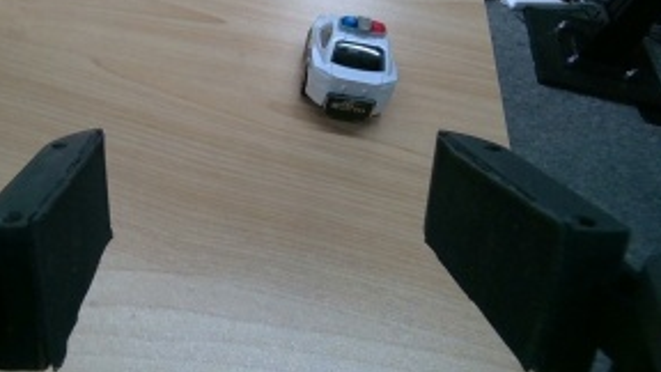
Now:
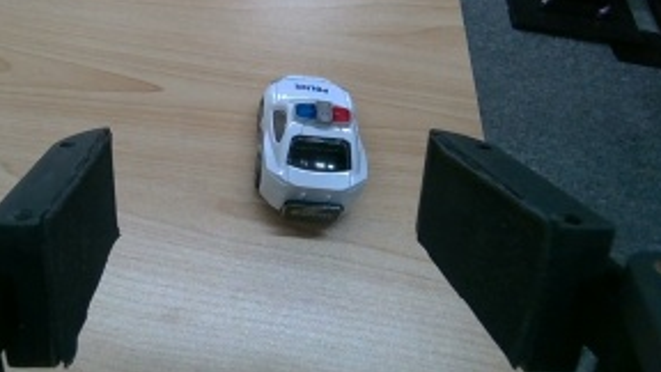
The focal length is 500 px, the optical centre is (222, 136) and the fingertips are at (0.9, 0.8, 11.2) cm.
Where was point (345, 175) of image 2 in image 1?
[379, 74]
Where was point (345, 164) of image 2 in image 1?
[379, 66]
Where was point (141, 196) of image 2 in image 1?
[205, 92]
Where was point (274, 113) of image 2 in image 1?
[321, 31]
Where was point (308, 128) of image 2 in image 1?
[349, 35]
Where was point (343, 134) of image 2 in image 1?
[378, 43]
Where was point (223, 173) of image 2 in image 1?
[274, 84]
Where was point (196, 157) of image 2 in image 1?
[251, 70]
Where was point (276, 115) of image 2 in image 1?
[322, 33]
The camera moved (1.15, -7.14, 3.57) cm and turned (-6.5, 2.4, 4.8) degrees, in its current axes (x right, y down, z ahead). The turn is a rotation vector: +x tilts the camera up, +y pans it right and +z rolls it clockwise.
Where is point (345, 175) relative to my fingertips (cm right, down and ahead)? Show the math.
Match in image 1: (379, 74)
Lens distortion: small
Corrected for the turn = (379, 74) rotated by (6.5, -2.4, -4.8) degrees = (351, 4)
Disparity in y = 4 − 175 = -171 px
Pixels from centre = 4 − 136 = -132 px
Depth = (focal length × move down − pixels from centre × move ahead) / disparity = (500 × (-7.14) − (-132) × 3.57) / (-171) = (-3570 − (-471.24)) / (-171) = -3098.76 / (-171) = 18.1 cm
Right of the camera = (x − centre x) × depth / focal length = (345 − 222) × 18.1 / 500 = 4.5 cm
Down from the camera = (y − centre y) × depth / focal length = (175 − 136) × 18.1 / 500 = 1.4 cm
From the fingertips = (right, down, depth) − fingertips = (4.5, 1.4, 18.1) − (0.9, 0.8, 11.2) = (3.6, 0.6, 6.9) cm
If I closed now, would that point be between the fingertips? no
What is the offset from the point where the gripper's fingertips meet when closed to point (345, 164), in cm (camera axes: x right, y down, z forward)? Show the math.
Match in image 1: (379, 66)
Lens distortion: small
Corrected for the turn = (379, 66) rotated by (6.5, -2.4, -4.8) degrees = (351, -4)
Disparity in y = -4 − 164 = -168 px
Pixels from centre = -4 − 136 = -140 px
Depth = (focal length × move down − pixels from centre × move ahead) / disparity = (500 × (-7.14) − (-140) × 3.57) / (-168) = (-3570 − (-499.8)) / (-168) = -3070.2 / (-168) = 18.3 cm
Right of the camera = (x − centre x) × depth / focal length = (345 − 222) × 18.3 / 500 = 4.5 cm
Down from the camera = (y − centre y) × depth / focal length = (164 − 136) × 18.3 / 500 = 1.0 cm
From the fingertips = (right, down, depth) − fingertips = (4.5, 1.0, 18.3) − (0.9, 0.8, 11.2) = (3.6, 0.2, 7.1) cm
If I closed now, would that point be between the fingertips? no
